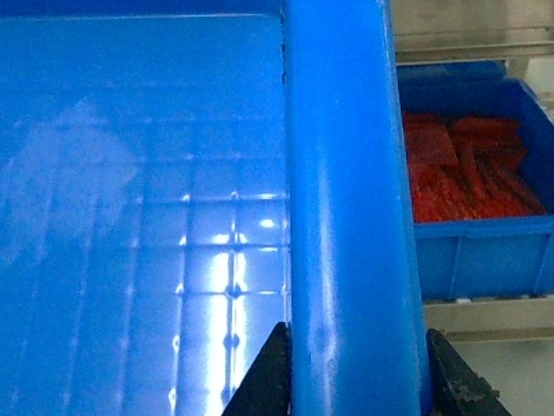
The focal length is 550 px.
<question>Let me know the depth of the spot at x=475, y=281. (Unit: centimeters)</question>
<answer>82.9 centimeters.</answer>
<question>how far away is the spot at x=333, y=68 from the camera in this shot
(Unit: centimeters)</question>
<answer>8.6 centimeters.</answer>
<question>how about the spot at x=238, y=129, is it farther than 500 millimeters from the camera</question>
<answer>No.</answer>
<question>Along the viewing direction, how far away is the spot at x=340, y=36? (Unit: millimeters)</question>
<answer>88 millimeters.</answer>
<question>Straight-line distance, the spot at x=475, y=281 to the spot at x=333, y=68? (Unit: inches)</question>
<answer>31.9 inches.</answer>
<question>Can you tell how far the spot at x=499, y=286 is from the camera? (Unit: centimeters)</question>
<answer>83.3 centimeters.</answer>
